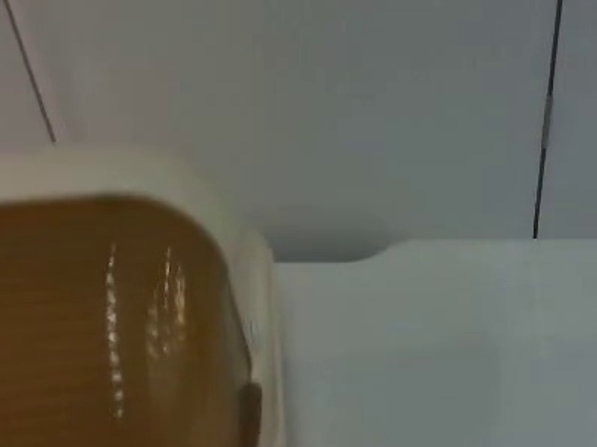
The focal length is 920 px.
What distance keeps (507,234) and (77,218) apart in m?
0.42

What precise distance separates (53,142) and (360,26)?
0.910ft

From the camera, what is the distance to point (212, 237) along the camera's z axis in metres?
0.52

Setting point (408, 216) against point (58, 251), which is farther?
point (408, 216)

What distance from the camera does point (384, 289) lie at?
2.494ft

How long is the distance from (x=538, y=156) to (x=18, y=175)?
0.41 meters

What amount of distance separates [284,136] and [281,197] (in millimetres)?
64

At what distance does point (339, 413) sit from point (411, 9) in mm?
296

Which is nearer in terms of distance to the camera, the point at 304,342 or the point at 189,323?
the point at 189,323

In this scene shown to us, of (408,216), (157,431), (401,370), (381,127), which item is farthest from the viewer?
(408,216)

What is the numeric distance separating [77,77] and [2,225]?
0.883ft

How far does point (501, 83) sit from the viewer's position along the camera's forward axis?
0.70 m

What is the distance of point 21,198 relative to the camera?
1.654ft

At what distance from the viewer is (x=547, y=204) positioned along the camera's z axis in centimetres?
77.3

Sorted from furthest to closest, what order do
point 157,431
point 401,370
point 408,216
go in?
point 408,216 → point 401,370 → point 157,431

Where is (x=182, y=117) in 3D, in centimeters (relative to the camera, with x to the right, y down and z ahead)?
(-9.2, -8.5, 75.3)

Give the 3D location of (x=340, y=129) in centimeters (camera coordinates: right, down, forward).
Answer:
(3.4, -7.6, 74.4)

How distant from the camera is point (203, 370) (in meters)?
0.49

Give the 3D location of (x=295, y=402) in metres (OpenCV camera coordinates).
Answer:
(-0.003, 0.133, 0.675)

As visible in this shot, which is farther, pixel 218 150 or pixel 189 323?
pixel 218 150

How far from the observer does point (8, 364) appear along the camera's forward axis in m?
0.47

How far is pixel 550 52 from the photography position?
26.77 inches

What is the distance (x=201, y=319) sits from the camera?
0.50 meters
